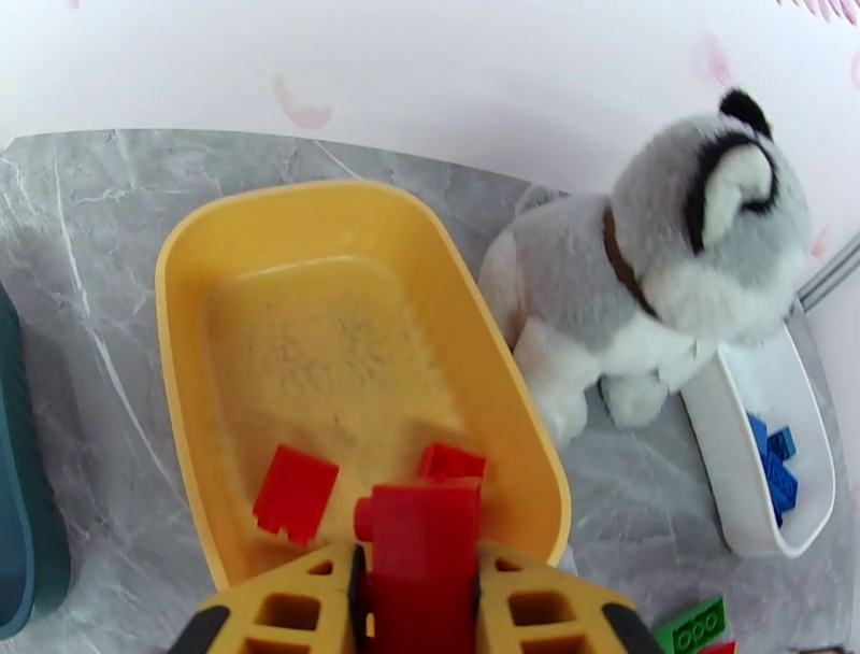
Input: Say the move that gets the fingers lined up with the yellow tub @ column 172, row 324. Report lengths in cm.
Output: It needs 12.0cm left and 0.1cm up.
Input: From the end effector's own viewpoint, up or down to point at the plush husky @ column 656, row 280?
Output: Shift up, then it points at the plush husky @ column 656, row 280.
Input: Find the offset of the red brick @ column 426, row 537 from the fingertip point, expressed in the gripper frame. Report lengths in cm.
Output: The move is 0.1cm left, 2.0cm up and 0.9cm back.
Input: What forward distance along the approach axis separates the fingertips from the yellow tub @ column 172, row 324 in cm?
Output: It's 11.7cm.
Input: How far does the arm still need to advance before the fingertips are even with the white tub @ column 742, row 461 in cm?
Output: The white tub @ column 742, row 461: 12.4cm.
